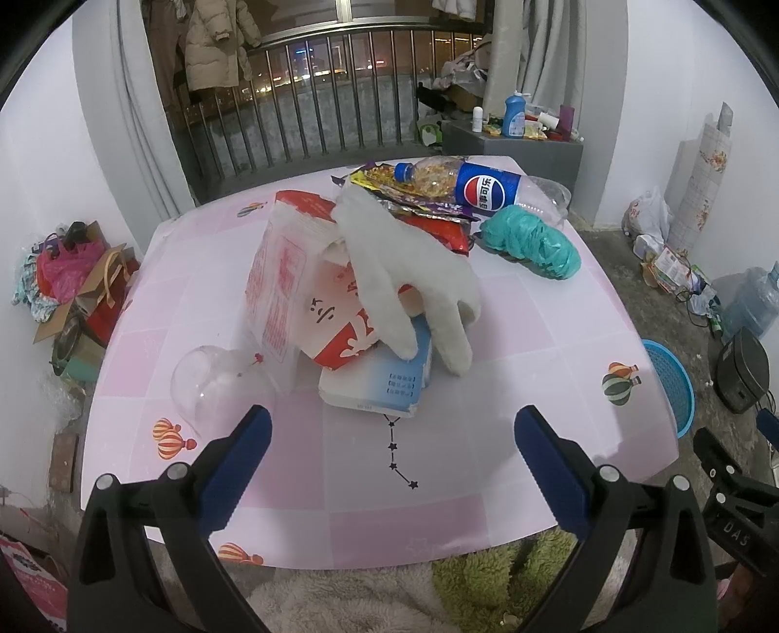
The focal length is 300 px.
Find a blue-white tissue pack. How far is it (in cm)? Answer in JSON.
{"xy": [380, 375], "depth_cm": 19.9}
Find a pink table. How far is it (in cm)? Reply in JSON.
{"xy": [302, 467], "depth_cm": 19.3}
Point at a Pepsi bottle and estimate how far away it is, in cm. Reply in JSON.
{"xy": [481, 187], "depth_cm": 34.1}
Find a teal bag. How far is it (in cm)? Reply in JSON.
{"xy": [530, 240], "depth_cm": 27.9}
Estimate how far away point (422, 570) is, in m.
0.14
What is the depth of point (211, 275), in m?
0.35
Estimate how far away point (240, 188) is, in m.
1.94
